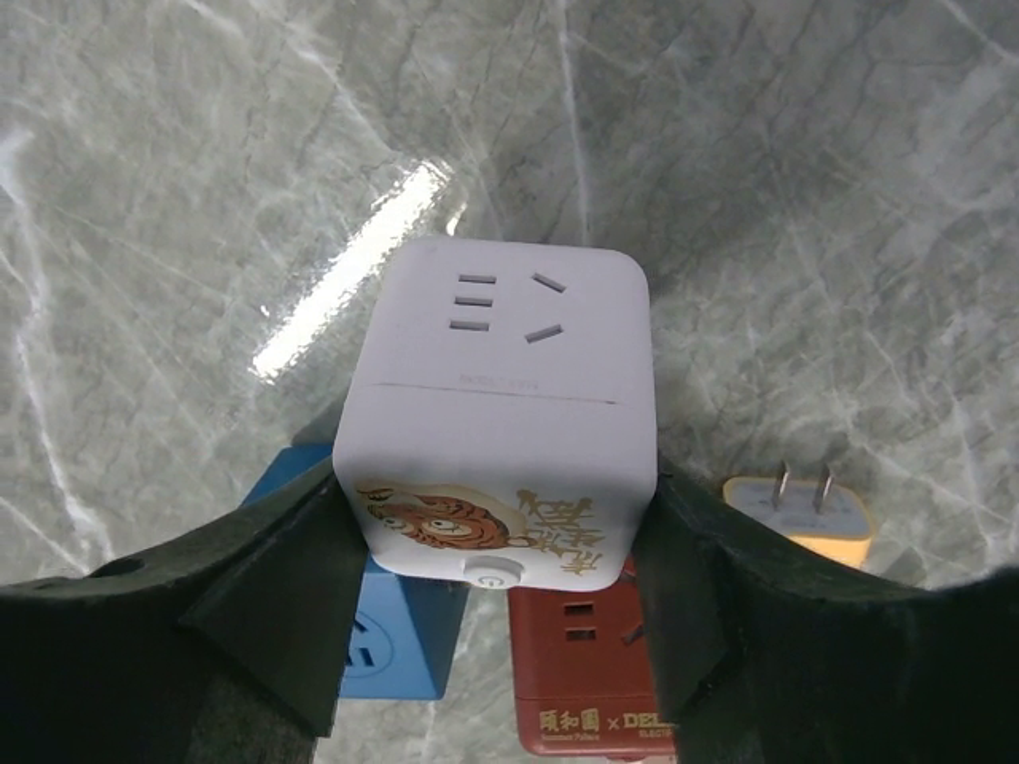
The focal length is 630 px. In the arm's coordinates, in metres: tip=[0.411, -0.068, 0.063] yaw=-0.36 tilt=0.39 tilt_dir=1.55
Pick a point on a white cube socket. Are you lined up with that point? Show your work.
White cube socket: at (497, 452)
Going straight down, the gripper lands at: (499, 456)
Offset right in the picture ≈ 0.006 m
Offset up in the picture ≈ 0.025 m
Picture right, in the arm's axes = (cos(yaw), sin(yaw)) = (cos(-0.36), sin(-0.36)) = (0.936, -0.352)
Picture up, in the arm's axes = (-sin(yaw), cos(yaw)) = (0.352, 0.936)
Move = offset right × picture right + offset up × picture up = 0.006 × (0.936, -0.352) + 0.025 × (0.352, 0.936) = (0.014, 0.021) m
New position = tip + move = (0.411, -0.068) + (0.014, 0.021) = (0.425, -0.047) m
Length of the move = √(0.014² + 0.021²) = 0.025 m
Lined up (within 0.02 m)? 0.025 ≥ 0.02, so no
